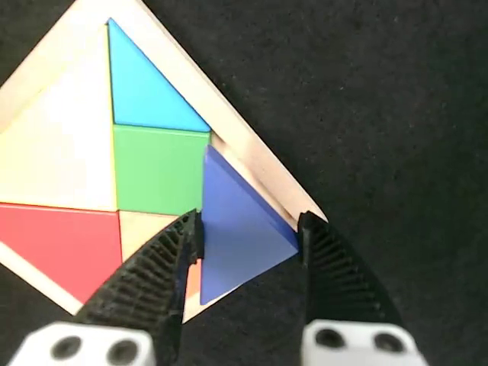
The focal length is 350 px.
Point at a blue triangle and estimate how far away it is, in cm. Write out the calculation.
Position in the image: (146, 99)
Edge pixels: (114, 115), (160, 73)
Apparent span = √((160 - 114)² + (115 - 73)²) = 62 px
Physical span ≈ 2.4 cm
Distance = focal length × physical span / apparent span = 350 × 2.4 / 62 = 13.5 cm
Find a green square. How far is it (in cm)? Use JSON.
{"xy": [158, 160], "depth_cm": 13.9}
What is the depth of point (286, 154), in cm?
14.3
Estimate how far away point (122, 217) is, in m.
0.151
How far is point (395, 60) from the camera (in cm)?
12.9
